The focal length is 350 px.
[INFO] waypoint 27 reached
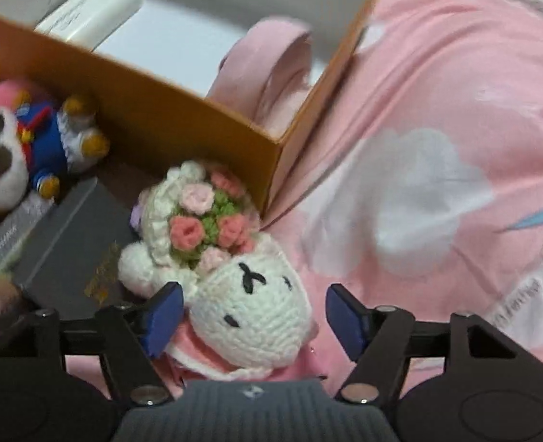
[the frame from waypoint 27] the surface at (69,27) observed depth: 25.2 centimetres
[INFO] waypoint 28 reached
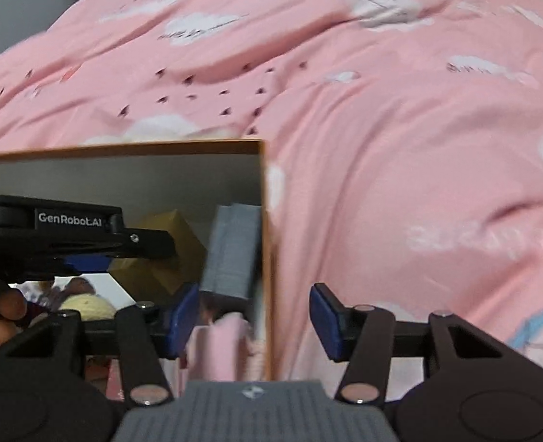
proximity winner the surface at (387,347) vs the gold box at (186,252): the surface at (387,347)
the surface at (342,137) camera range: 31.8 centimetres
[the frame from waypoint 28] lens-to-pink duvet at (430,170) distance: 23.8 centimetres
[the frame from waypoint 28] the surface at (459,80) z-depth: 31.0 centimetres
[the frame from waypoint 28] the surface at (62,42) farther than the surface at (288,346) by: 33.3 centimetres
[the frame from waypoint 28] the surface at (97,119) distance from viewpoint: 37.2 centimetres
